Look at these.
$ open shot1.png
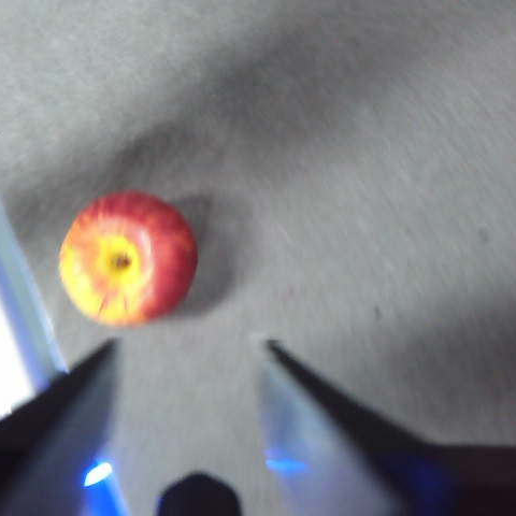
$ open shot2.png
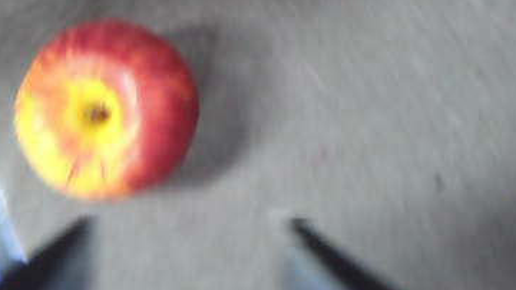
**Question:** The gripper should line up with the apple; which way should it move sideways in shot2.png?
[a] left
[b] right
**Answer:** a

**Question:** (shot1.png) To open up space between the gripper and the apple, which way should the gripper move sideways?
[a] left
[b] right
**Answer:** b

